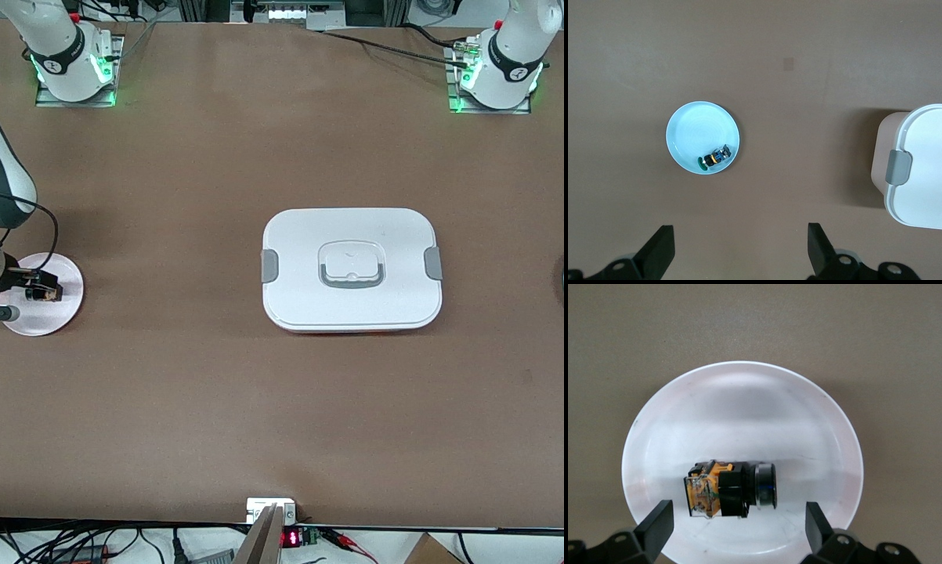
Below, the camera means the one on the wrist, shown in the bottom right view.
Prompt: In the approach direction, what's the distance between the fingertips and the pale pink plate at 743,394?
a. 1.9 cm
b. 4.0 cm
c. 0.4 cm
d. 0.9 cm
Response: a.

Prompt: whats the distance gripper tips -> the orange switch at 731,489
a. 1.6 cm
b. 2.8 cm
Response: a.

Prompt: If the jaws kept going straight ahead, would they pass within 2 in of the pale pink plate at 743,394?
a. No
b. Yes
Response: a.

